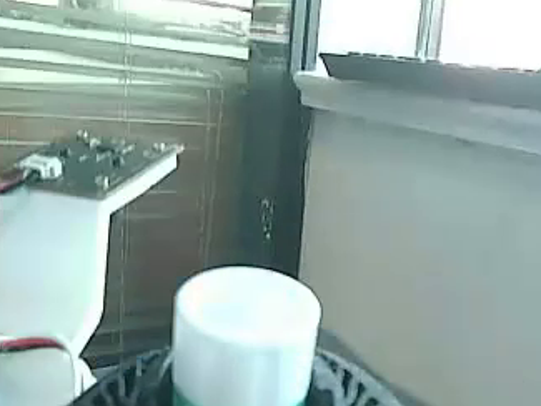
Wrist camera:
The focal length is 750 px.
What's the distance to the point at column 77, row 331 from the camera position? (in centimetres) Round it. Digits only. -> 19
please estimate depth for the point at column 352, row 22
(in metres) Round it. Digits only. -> 0.79
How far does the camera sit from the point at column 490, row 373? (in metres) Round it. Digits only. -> 0.60
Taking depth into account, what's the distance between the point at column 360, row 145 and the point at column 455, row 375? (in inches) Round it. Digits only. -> 9
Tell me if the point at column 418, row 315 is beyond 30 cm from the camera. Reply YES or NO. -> YES
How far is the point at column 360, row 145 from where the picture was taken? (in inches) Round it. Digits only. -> 28
